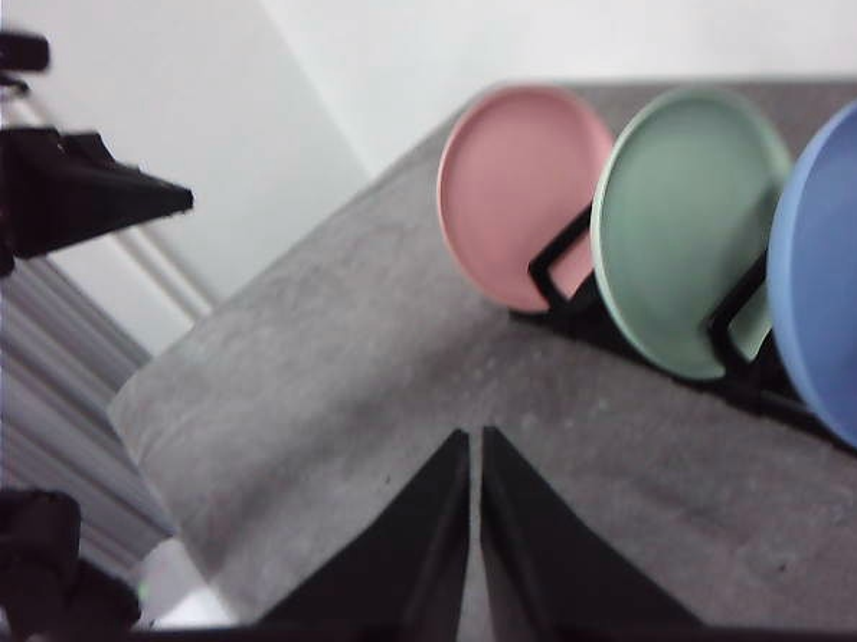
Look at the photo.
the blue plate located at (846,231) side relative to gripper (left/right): right
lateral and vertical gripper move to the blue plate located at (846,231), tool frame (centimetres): right: 21.1, down: 2.8
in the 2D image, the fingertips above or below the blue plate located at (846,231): below
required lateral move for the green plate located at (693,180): right
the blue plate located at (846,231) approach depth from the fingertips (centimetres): 25.3
